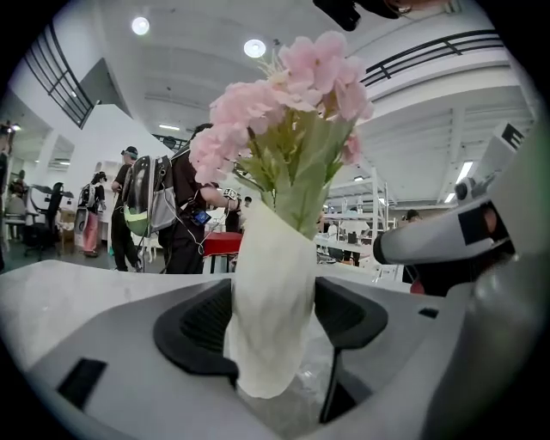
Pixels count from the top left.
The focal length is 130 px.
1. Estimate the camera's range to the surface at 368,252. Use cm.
132.2
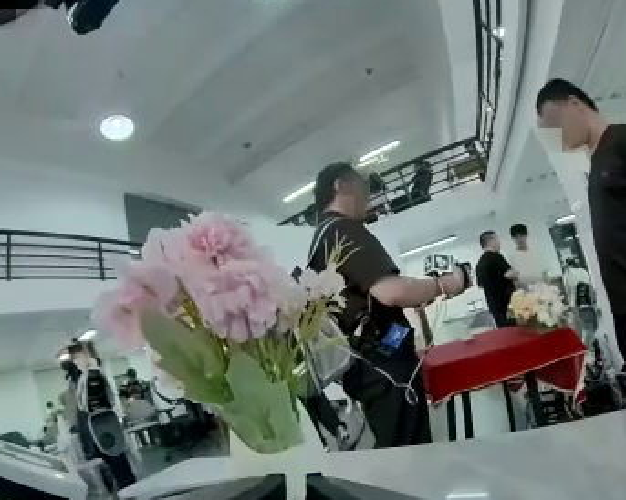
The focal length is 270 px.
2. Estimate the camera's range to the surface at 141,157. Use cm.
592.7
